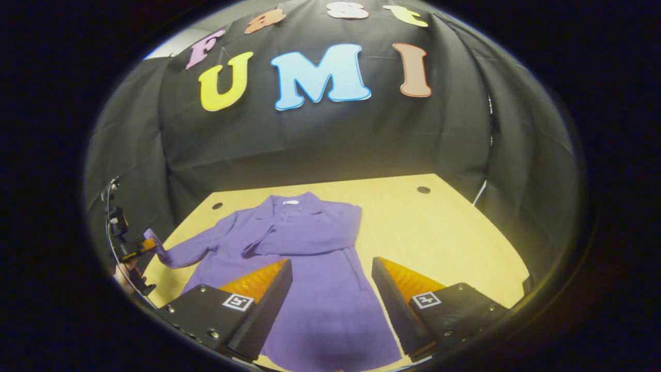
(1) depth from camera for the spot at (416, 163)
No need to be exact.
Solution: It's roughly 64 cm from the lens.
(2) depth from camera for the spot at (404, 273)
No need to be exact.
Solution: It's roughly 11 cm from the lens.
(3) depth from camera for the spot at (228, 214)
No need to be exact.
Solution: It's roughly 53 cm from the lens.
